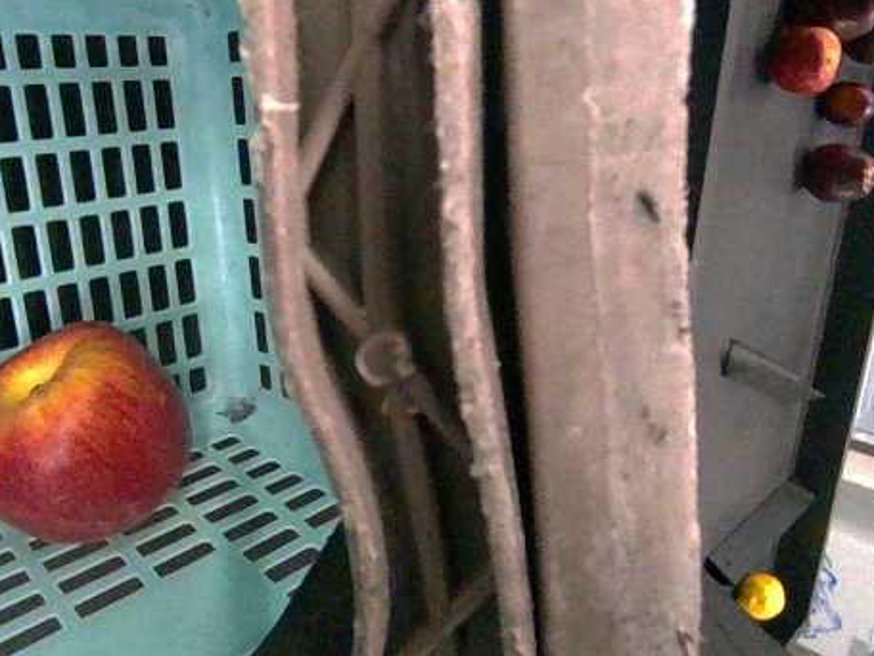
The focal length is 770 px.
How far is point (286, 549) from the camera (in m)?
0.288
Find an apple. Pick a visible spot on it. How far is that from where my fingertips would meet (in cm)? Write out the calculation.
Where the fingertips would meet: at (477, 458), depth: about 10.2 cm
Apple: at (73, 430), depth: about 26.7 cm
Forward = object depth - fingertip depth = 26.7 - 10.2 = 16.5 cm
Right of the fingertips: about -12.7 cm
Down from the fingertips: about 2.5 cm
Total distance = sqrt(forward^2 + right^2 + down^2) = sqrt(16.5^2 + (-12.7)^2 + 2.5^2) = 21.0 cm
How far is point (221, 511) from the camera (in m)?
0.308
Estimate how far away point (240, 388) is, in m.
0.358
